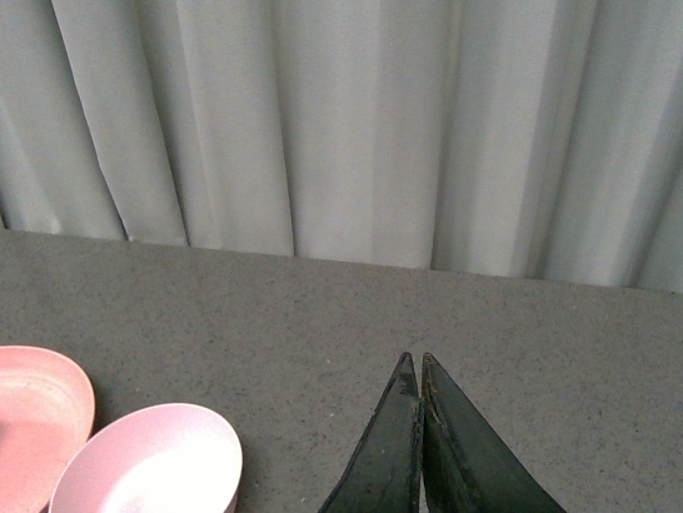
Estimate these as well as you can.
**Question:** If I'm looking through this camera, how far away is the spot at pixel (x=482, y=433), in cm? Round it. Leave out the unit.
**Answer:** 8

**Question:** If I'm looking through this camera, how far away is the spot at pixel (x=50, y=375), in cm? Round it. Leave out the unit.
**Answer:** 46

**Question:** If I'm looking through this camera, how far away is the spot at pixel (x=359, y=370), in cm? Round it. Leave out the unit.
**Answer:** 48

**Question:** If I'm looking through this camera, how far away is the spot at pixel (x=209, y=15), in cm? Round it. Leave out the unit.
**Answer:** 48

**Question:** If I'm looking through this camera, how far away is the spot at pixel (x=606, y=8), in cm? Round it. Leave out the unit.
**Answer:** 47

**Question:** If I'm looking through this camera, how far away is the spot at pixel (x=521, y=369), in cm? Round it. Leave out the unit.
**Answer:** 47

